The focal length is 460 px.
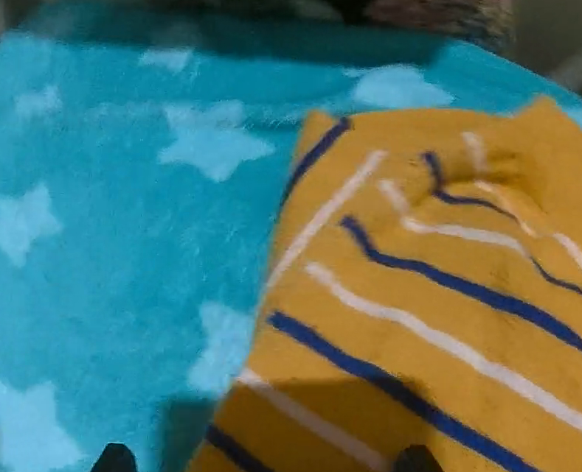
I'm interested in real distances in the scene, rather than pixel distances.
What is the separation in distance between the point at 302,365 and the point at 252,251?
0.066 m

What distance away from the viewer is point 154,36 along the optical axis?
27.4 cm

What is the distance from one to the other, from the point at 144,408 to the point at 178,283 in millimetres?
52

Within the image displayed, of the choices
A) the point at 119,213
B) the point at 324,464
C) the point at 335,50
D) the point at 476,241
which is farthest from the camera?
the point at 335,50

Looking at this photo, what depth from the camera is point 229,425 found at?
11.8 centimetres

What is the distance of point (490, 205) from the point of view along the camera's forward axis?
0.168 m

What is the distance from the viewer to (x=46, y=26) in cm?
31.0

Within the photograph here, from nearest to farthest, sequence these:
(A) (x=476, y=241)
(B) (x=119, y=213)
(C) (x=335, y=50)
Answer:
(A) (x=476, y=241) < (B) (x=119, y=213) < (C) (x=335, y=50)

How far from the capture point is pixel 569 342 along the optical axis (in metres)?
0.130

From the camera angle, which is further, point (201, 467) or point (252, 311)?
point (252, 311)

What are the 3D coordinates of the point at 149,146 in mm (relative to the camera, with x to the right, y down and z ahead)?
(-70, -47, 220)

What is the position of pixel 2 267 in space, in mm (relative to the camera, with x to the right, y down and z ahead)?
(-141, 9, 190)

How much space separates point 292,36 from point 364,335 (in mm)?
197

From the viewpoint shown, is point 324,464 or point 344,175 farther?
point 344,175

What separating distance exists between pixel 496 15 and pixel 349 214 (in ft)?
0.643

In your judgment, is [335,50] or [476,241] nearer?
[476,241]

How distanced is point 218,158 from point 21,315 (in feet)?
0.383

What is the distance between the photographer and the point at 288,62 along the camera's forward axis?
0.805ft

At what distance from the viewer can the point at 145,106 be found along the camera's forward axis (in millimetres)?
236

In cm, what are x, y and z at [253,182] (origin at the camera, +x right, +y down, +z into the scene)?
(-1.7, -2.4, 20.2)

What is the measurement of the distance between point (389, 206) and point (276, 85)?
0.357 feet

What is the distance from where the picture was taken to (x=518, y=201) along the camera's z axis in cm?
17.0

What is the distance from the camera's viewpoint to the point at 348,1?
0.251m
